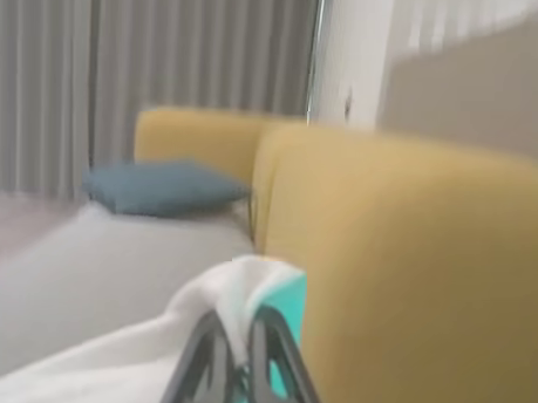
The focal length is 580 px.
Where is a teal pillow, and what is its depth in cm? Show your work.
Pixel: (167, 190)
Opposite edges: (87, 194), (243, 184)
Size in the image = √((243 - 87)² + (194 - 184)²) = 156 px
Actual size ≈ 50.0 cm
Distance = focal length · actual size / size in the image = 580 · 50.0 / 156 = 185.9 cm
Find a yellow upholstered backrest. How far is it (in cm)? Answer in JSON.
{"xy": [453, 246], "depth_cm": 55.5}
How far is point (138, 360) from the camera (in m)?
0.111
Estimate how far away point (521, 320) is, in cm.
56.6
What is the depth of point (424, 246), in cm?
55.9
